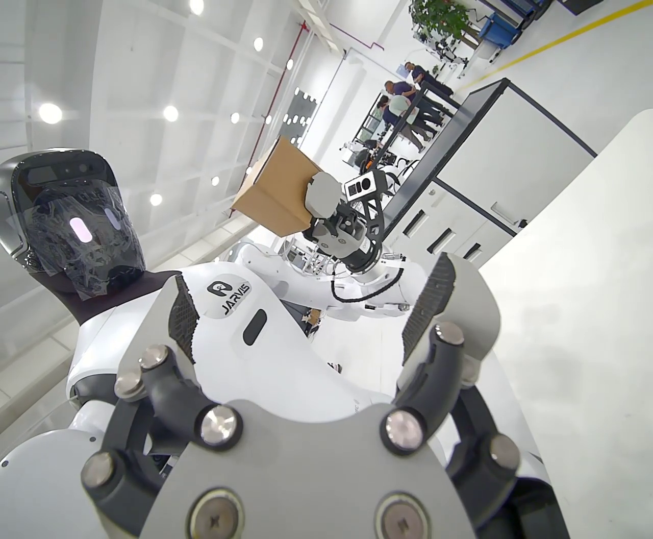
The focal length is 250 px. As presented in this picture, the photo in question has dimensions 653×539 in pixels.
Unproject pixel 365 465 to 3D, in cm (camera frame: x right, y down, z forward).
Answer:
(1.1, 4.7, 5.3)

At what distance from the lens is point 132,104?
3.432 meters

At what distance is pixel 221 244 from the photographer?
6370 millimetres

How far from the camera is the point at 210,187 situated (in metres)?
5.878

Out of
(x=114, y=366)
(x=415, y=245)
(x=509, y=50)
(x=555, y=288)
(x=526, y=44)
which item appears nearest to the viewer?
(x=114, y=366)

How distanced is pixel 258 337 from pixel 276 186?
22.3 cm

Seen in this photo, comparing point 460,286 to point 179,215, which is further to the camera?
point 179,215

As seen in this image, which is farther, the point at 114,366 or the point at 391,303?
the point at 391,303

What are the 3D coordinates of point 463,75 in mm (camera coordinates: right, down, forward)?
(3434, -4258, 5407)

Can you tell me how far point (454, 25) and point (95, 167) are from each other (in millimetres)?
5992

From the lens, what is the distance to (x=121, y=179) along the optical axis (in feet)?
12.522

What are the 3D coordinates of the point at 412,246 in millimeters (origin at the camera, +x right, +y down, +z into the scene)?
(440, -54, 1125)

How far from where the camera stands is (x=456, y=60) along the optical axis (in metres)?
5.362

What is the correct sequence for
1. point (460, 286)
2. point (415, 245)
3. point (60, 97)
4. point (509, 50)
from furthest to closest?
point (509, 50)
point (60, 97)
point (415, 245)
point (460, 286)

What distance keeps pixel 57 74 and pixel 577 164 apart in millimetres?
4641

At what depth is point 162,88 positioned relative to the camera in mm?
3697

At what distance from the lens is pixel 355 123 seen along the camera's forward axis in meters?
6.405

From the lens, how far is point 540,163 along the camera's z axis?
0.828 m

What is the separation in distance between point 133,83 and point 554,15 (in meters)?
6.018

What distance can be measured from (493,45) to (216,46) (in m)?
5.031

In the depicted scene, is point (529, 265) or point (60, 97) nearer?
point (529, 265)

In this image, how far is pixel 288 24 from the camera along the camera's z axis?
5.573 meters

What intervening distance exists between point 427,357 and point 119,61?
4722 mm
